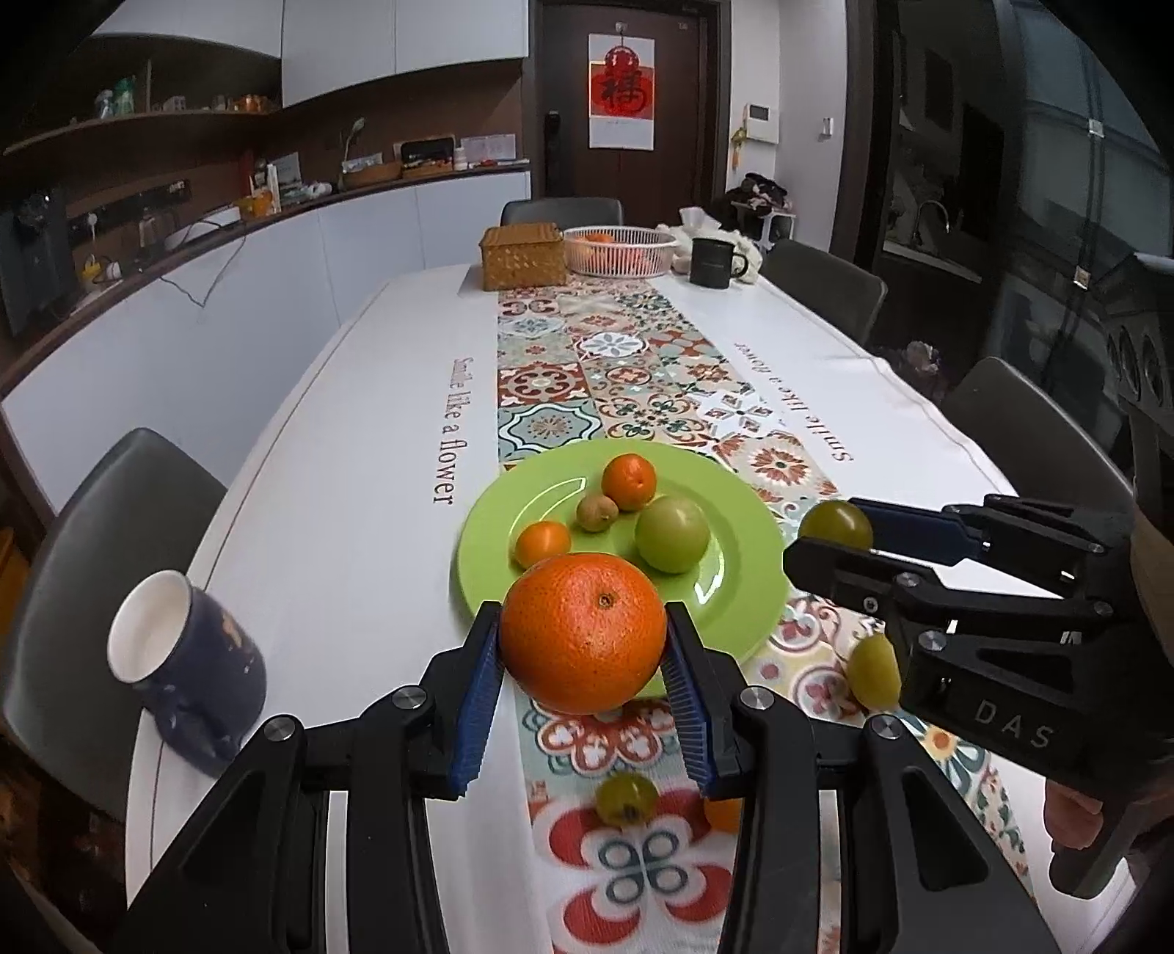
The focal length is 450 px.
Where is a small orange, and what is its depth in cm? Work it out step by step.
Position in the image: (629, 478)
Edges: (612, 499), (649, 462)
Apparent size = sqrt((649 - 612)^2 + (499 - 462)^2) = 52 px
Physical size ≈ 3.7 cm
Depth = focal length * physical size / apparent size = 450 * 3.7 / 52 = 32.0 cm
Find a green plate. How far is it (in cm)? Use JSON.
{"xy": [735, 594], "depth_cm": 26.6}
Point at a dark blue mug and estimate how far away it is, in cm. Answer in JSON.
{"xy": [218, 680], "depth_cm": 17.2}
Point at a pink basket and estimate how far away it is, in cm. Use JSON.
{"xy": [637, 253], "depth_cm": 79.2}
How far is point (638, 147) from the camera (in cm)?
174.2
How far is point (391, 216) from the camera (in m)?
1.431
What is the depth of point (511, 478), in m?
0.336
